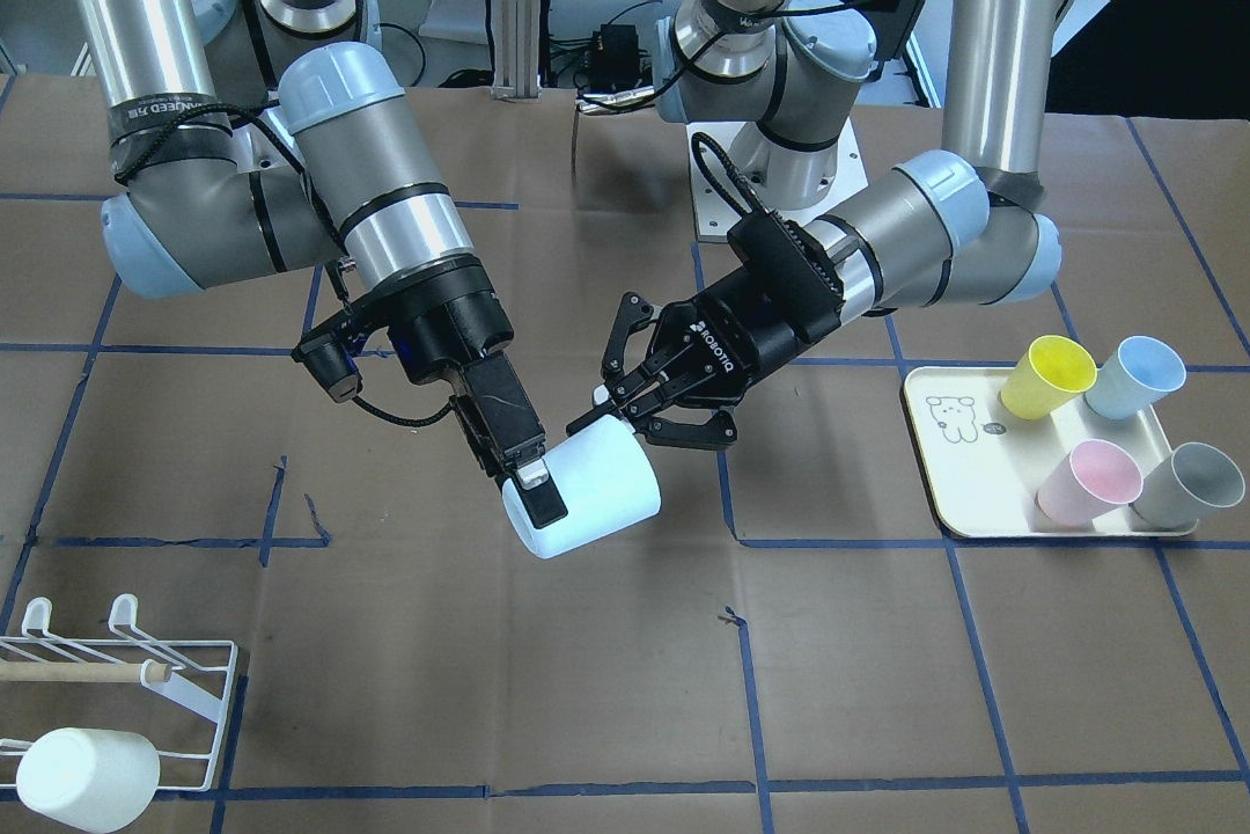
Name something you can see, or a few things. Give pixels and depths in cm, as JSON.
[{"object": "grey cup", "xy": [1195, 482], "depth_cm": 88.2}, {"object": "yellow cup", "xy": [1052, 372], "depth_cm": 93.5}, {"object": "pink cup", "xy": [1098, 477], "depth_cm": 88.0}, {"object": "aluminium frame post", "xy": [516, 23], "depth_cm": 109.3}, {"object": "black power adapter", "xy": [619, 60], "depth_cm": 221.8}]
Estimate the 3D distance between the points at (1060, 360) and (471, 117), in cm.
83.7
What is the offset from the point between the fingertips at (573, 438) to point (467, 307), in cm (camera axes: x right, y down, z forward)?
-6.6, -8.2, -4.9
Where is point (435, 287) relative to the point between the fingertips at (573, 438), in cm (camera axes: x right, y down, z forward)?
-8.4, -9.3, -5.3
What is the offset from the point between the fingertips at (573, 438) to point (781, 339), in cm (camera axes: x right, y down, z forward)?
13.9, -6.6, -0.9
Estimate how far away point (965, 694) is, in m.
0.798
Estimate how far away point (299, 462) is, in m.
0.895
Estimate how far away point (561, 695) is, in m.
0.774
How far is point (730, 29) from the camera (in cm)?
84.8
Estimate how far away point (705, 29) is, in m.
0.869
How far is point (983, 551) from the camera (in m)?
0.871
